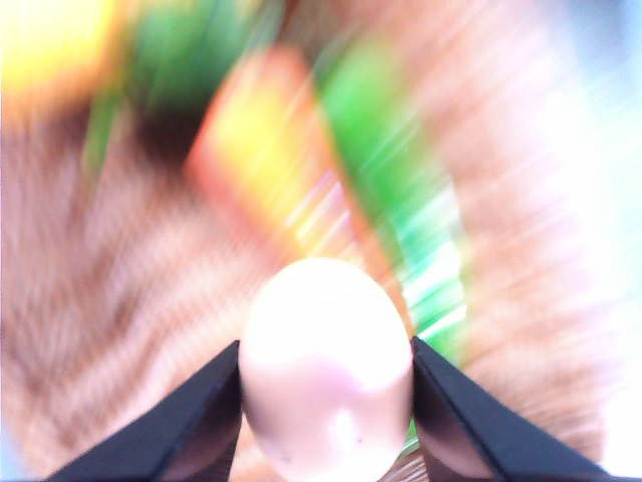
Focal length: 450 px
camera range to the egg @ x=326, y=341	8.7 cm
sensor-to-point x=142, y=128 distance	18.5 cm
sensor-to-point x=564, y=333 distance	22.3 cm
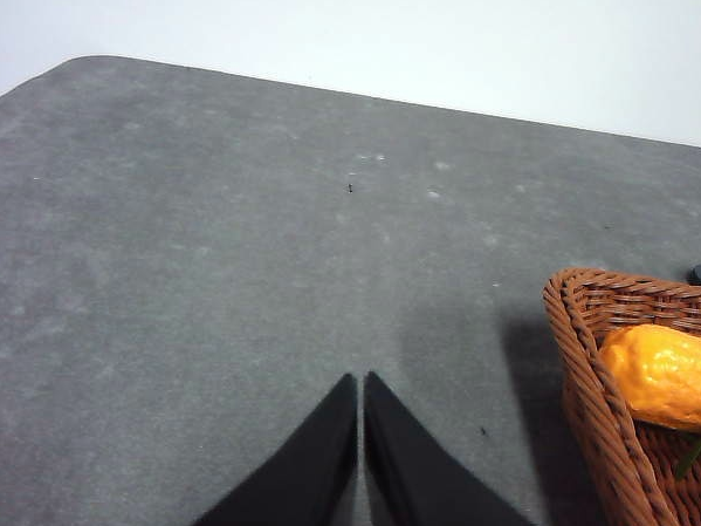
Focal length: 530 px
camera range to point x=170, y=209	40.7 cm
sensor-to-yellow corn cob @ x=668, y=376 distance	24.4 cm
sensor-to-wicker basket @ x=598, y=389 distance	21.3 cm
